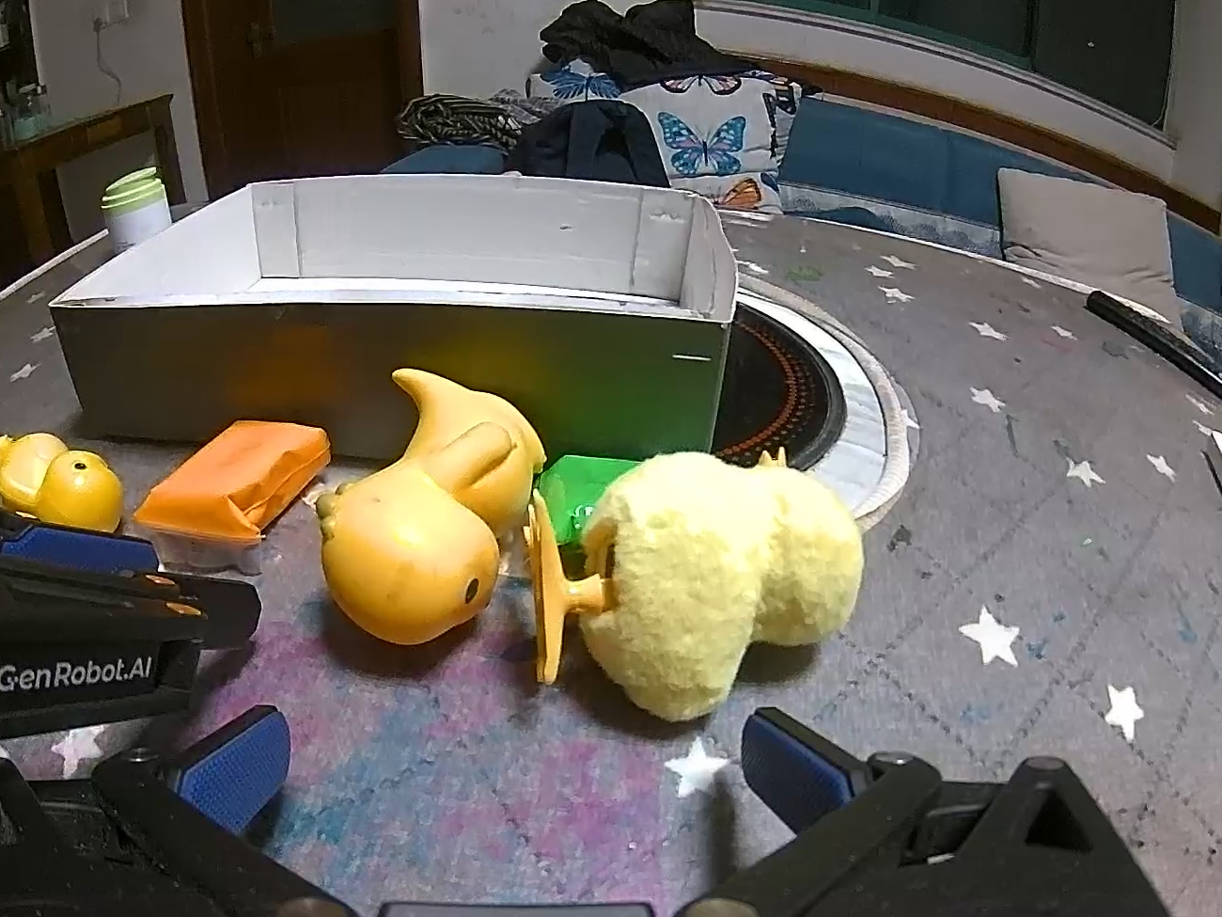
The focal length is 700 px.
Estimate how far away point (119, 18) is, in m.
1.674
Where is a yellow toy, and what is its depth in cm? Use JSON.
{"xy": [705, 557], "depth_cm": 15.1}
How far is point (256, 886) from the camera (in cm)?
6.0
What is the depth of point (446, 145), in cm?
140.2
